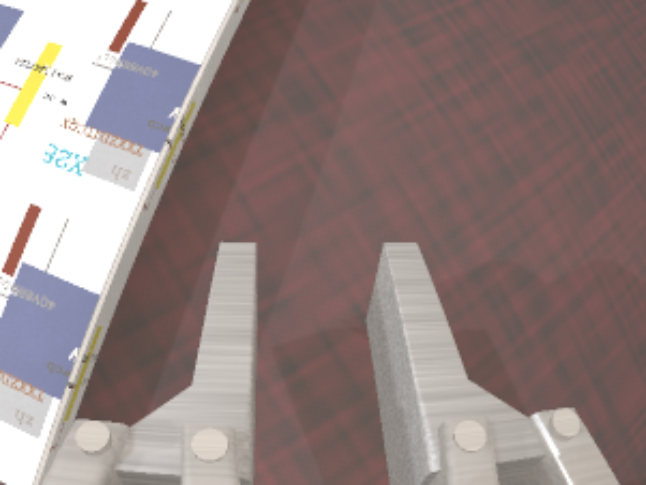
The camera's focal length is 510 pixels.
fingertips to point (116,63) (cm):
6.7
